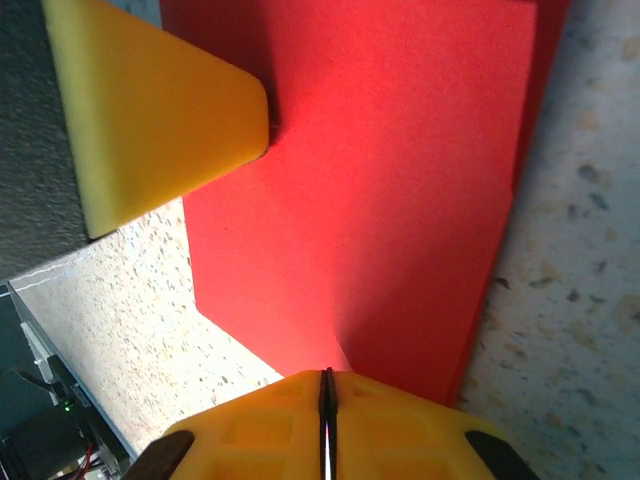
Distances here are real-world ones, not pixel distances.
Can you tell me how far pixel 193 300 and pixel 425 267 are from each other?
102mm

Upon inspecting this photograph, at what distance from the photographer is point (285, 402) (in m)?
0.07

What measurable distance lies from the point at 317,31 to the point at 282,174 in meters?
0.03

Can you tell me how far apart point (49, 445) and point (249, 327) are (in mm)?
399

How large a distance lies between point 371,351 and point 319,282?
0.02 meters

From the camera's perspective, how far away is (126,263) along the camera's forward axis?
183 millimetres

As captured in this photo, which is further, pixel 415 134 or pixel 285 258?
pixel 285 258

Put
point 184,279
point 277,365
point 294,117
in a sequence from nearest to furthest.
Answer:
point 294,117 → point 277,365 → point 184,279

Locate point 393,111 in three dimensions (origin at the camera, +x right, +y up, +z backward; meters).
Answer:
(0.012, 0.021, -0.063)

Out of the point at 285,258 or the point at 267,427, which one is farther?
the point at 285,258

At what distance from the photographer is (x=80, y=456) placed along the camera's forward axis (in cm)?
39.9

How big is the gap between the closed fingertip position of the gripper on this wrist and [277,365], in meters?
0.03

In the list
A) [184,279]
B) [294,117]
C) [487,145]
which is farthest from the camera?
[184,279]

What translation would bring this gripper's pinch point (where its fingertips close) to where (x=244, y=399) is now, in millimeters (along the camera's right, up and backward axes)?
(-16, 5, 19)

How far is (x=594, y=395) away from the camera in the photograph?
58 millimetres

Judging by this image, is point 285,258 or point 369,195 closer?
point 369,195

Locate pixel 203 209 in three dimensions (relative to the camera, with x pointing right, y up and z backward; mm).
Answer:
(-34, 10, -113)

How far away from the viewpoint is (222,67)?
0.07m

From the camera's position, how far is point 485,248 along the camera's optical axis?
61 millimetres

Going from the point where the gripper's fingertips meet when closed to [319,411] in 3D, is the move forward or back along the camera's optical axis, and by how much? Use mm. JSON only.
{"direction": "back", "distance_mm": 20}

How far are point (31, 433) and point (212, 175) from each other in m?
0.45

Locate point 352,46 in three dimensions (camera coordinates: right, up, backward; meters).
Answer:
(0.005, 0.033, -0.065)

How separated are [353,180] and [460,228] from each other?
0.02 metres

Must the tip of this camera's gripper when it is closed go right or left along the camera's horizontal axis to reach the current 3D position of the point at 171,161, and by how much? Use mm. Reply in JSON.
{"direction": "left", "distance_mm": 25}

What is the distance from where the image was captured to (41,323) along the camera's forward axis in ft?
1.58

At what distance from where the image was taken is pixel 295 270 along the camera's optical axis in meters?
0.09

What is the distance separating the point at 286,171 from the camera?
84mm
